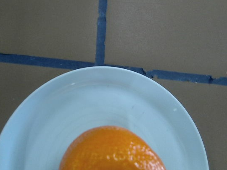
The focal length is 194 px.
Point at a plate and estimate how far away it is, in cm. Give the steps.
Location: (96, 95)
Opposite edges: (8, 120), (192, 120)
Span in pixels = 192 − 8 = 184 px
Physical span ≈ 16.7 cm
Distance from the camera = focal length × physical span / span in pixels = 194 × 16.7 / 184 = 17.6 cm
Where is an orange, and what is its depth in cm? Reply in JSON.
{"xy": [112, 152], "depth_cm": 14.1}
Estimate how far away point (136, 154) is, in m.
0.144
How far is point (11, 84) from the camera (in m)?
0.189
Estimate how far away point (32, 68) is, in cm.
19.5
